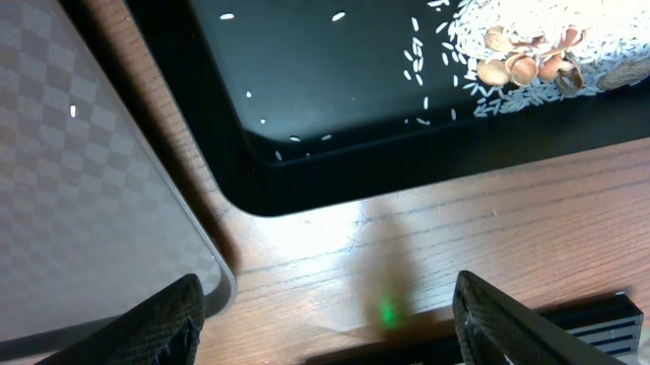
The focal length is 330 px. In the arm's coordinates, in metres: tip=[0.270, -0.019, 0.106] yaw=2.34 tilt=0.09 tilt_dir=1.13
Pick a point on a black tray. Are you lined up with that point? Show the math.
Black tray: at (382, 156)
Spot straight below the gripper: (316, 142)
Offset right in the image: about 0.037 m
Offset up in the image: about -0.004 m
Image right, in the arm's axes = (cos(yaw), sin(yaw)) = (cos(2.34), sin(2.34)) = (-0.696, 0.718)
Image up, in the arm's axes = (-sin(yaw), cos(yaw)) = (-0.718, -0.696)
Move = offset right * image right + offset up * image up = 0.037 * (-0.696, 0.718) + (-0.004) * (-0.718, -0.696) = (-0.023, 0.029) m
New position = tip + move = (0.270, -0.019) + (-0.023, 0.029) = (0.247, 0.010) m
Distance to move = sqrt((-0.023)^2 + 0.029^2) = 0.037 m
Lined up (within 0.02 m)? 0.037 >= 0.02, so no
